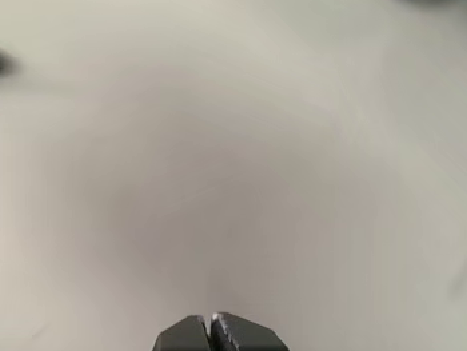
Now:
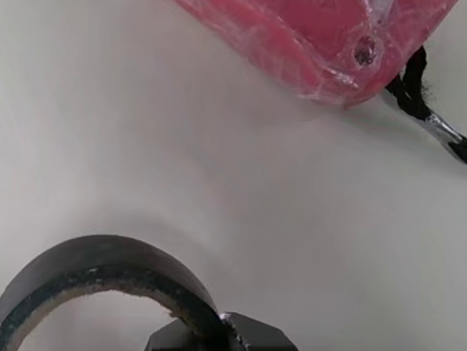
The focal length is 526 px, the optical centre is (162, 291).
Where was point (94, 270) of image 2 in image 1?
moved
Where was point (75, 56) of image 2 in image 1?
out of view
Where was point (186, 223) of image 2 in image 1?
out of view
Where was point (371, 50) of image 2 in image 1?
out of view
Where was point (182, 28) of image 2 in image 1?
out of view
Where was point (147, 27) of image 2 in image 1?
out of view
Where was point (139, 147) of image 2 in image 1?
out of view
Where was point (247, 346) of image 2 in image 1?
on the gripper
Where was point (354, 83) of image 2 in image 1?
out of view
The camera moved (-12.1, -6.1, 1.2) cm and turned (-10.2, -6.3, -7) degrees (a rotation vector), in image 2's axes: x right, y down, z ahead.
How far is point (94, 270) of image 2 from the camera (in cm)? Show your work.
Same point in image 1: it moved, so can't triangulate
Estimated depth ≈ 7.8 cm
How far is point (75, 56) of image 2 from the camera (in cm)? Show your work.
Same point in image 1: out of view, so can't triangulate
Estimated depth ≈ 11.0 cm
